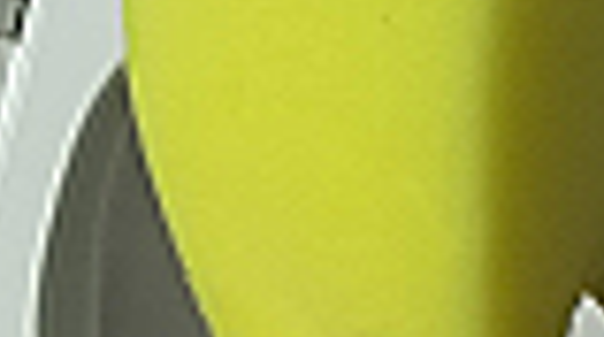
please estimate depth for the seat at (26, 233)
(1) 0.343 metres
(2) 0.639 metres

1

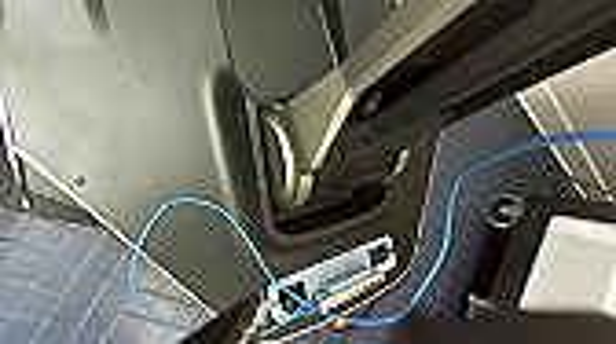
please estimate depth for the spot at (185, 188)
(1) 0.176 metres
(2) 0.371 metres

2

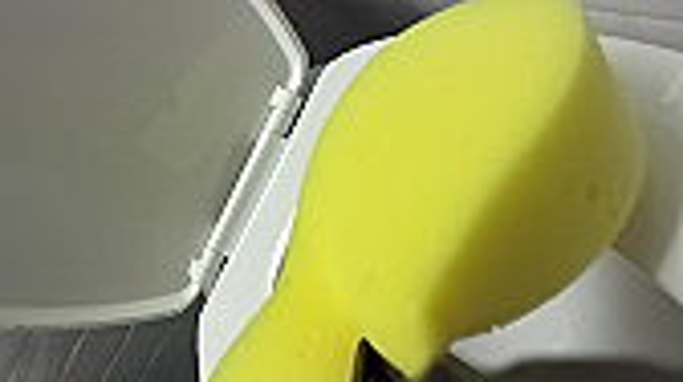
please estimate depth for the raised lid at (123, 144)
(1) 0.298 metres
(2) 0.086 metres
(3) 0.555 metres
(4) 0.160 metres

1

